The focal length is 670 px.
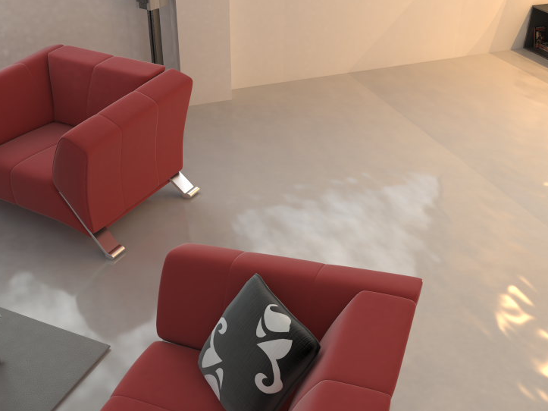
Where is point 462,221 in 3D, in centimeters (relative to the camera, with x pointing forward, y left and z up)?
(388, -108, -9)

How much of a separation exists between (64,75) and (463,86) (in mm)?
3231

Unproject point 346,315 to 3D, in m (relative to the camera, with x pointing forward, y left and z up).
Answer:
(2.10, -0.23, -0.34)

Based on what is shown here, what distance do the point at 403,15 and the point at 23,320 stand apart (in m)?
4.10

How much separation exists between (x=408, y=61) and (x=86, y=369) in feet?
13.9

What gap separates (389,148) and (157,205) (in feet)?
5.48

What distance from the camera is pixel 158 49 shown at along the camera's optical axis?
4.92m

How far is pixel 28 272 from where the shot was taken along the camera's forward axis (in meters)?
3.43

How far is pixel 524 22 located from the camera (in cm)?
626

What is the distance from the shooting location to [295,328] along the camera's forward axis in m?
2.06

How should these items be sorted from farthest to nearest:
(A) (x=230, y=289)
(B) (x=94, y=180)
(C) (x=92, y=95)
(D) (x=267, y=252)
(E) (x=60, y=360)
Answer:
(C) (x=92, y=95)
(D) (x=267, y=252)
(B) (x=94, y=180)
(E) (x=60, y=360)
(A) (x=230, y=289)

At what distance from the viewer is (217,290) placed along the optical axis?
2371 mm

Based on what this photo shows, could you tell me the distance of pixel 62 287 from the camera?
3.33 m

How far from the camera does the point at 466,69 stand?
592 cm

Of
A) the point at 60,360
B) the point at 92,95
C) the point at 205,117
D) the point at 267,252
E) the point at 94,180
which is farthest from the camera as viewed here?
the point at 205,117

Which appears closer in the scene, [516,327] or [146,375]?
[146,375]

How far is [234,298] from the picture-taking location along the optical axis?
2273mm

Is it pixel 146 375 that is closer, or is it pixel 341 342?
pixel 341 342

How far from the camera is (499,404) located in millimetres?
2743

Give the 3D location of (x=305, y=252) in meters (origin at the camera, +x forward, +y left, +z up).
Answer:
(3.60, -0.17, -0.25)

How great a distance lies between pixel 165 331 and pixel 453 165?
2.63 m

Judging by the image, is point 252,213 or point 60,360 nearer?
point 60,360

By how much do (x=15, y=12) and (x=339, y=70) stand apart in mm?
2641
